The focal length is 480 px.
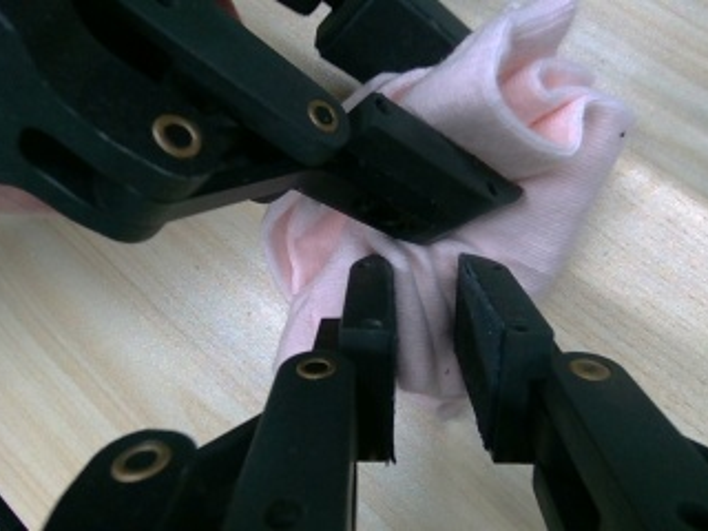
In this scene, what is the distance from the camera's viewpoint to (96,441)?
147 millimetres

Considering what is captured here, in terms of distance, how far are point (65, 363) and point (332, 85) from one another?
116 mm

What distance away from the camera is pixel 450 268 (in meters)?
0.092

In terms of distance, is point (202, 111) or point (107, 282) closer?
point (202, 111)

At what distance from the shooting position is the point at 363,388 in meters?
0.071

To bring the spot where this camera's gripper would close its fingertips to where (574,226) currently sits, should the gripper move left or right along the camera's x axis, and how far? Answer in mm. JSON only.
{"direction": "right", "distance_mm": 29}

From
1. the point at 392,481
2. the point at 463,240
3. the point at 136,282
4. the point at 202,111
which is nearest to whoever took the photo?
the point at 202,111

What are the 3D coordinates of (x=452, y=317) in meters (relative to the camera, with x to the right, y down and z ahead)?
(0.019, 0.010, 0.093)

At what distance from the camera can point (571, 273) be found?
113 mm

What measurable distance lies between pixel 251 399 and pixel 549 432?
0.089 meters

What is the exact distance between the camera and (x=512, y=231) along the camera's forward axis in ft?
0.296

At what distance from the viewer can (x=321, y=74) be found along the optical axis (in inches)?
5.32

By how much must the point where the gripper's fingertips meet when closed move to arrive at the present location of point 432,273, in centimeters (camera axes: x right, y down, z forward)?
(-0.1, -0.5, -2.0)

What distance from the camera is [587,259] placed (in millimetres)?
112

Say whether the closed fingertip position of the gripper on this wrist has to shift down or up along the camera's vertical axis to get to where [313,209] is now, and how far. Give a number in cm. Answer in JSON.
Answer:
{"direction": "up", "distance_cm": 2.0}

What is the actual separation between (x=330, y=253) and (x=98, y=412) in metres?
0.096

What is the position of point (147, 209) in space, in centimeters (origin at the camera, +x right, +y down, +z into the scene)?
(-2.6, -0.7, 6.3)

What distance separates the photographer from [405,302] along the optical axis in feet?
0.295

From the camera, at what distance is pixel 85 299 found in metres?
0.152

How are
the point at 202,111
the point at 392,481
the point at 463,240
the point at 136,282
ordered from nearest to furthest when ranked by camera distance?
the point at 202,111, the point at 463,240, the point at 392,481, the point at 136,282

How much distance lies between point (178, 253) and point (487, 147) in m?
0.097

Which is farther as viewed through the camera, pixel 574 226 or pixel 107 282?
pixel 107 282

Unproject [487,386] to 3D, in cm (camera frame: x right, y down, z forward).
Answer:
(2.1, 1.8, 7.3)

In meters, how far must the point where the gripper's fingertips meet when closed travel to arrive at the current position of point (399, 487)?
0.051

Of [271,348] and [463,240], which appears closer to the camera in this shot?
[463,240]

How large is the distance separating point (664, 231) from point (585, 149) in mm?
33

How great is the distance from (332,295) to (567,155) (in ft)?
0.176
